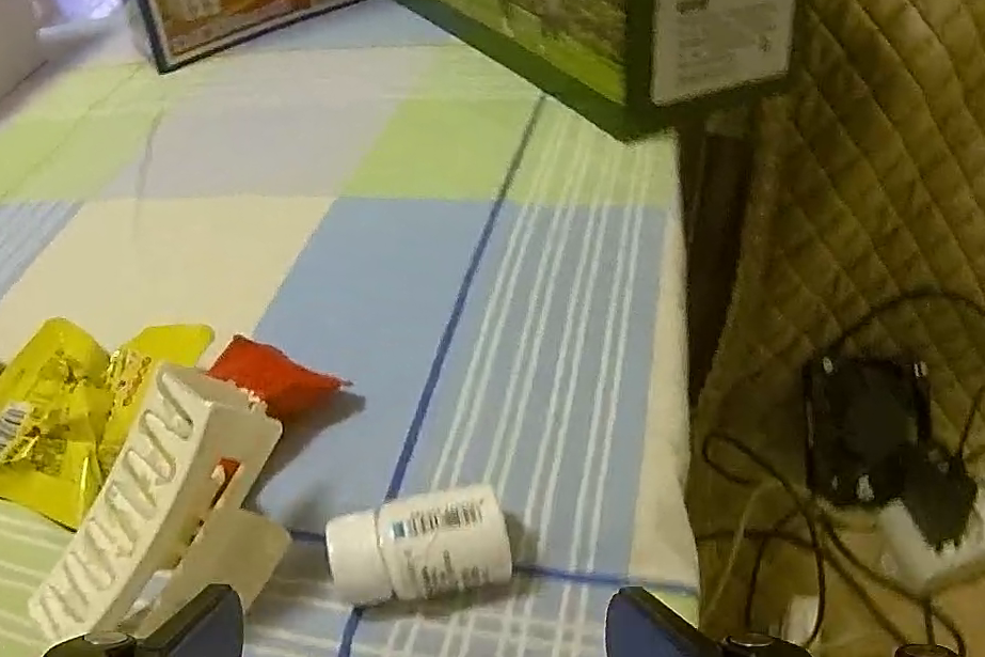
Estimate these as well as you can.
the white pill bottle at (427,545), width Around 3 cm, I'd say.
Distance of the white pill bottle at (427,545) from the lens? Roughly 21 cm.
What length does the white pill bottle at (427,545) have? That's around 5 cm.
